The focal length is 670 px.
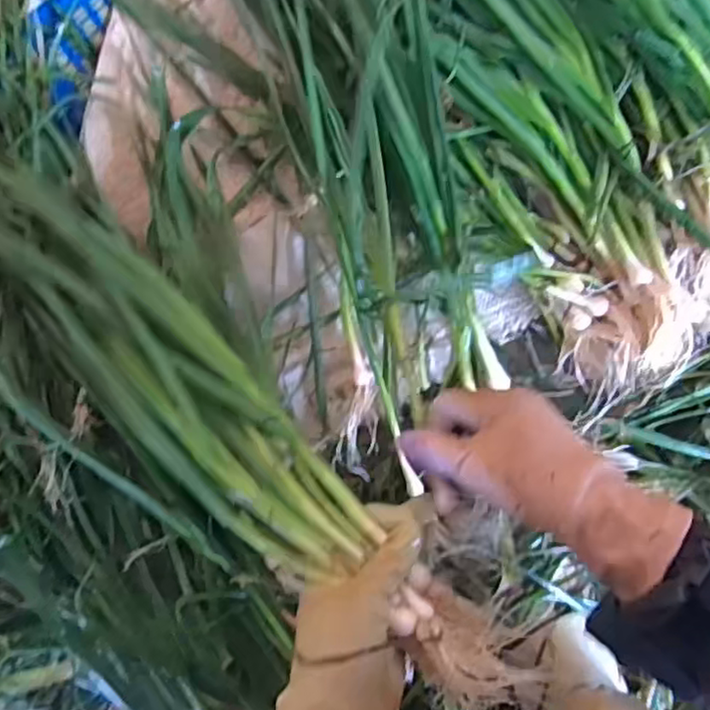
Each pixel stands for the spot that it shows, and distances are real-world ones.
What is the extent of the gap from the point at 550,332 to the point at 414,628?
28.7cm

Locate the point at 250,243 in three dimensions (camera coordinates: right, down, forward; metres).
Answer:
(-0.094, -0.099, 0.608)

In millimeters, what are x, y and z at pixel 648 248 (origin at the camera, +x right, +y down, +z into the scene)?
(235, -85, 546)

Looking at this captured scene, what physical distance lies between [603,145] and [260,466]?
1.209 feet

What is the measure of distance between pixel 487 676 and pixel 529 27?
0.481 meters

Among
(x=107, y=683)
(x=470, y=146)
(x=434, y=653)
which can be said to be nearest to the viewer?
(x=434, y=653)

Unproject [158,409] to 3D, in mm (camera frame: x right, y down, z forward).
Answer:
(-136, 38, 465)

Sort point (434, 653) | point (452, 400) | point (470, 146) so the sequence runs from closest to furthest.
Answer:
point (434, 653), point (452, 400), point (470, 146)

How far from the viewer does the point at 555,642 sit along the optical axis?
19.94 inches

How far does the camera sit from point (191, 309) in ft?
1.643

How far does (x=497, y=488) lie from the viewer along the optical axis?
1.322 ft

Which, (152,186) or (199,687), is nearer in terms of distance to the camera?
(199,687)

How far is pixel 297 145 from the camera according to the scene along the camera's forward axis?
1.954 ft

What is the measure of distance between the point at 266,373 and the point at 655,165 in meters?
0.347

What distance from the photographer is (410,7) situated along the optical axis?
54.3 centimetres

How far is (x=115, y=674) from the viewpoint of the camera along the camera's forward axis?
510 mm

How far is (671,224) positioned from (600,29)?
164mm

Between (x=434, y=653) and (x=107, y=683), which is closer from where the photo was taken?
(x=434, y=653)

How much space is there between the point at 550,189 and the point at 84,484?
1.467 feet

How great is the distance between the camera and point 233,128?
60.8 centimetres

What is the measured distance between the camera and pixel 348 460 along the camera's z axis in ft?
1.886

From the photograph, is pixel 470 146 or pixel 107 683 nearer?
pixel 107 683

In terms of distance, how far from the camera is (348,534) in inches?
17.08
